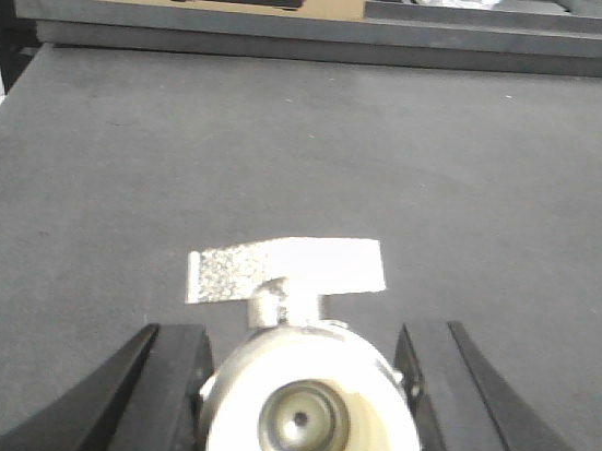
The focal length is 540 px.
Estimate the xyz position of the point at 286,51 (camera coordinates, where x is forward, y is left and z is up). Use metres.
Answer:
(0.985, 0.026, 0.321)

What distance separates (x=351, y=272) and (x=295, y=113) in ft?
2.32

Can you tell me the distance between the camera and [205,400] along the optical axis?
10.1cm

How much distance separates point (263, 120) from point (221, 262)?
669 millimetres

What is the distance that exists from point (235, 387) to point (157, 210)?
51.2cm

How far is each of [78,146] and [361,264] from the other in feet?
2.04

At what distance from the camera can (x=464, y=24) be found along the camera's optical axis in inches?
47.85

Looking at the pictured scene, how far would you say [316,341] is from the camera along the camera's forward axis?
0.10 meters

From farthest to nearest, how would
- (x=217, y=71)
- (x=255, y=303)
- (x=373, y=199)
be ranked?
(x=217, y=71) > (x=373, y=199) > (x=255, y=303)

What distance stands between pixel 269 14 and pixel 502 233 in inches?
22.35

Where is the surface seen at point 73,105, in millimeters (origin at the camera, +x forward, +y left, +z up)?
(765, 325, 172)

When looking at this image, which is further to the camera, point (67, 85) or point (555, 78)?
point (555, 78)

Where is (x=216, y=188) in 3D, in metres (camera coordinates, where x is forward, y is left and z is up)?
(0.635, 0.099, 0.044)

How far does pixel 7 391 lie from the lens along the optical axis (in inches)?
15.51

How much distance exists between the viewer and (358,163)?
723mm

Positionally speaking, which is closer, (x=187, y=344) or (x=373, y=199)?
(x=187, y=344)

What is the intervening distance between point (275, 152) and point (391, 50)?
42.5 centimetres

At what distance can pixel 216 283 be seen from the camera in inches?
5.41

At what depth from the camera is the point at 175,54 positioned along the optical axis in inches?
37.80

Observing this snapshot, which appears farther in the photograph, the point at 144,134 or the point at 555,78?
the point at 555,78

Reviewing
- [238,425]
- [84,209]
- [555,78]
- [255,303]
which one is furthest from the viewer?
[555,78]

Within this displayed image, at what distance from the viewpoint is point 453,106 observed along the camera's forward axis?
0.90 metres

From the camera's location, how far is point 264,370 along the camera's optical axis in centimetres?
9.7
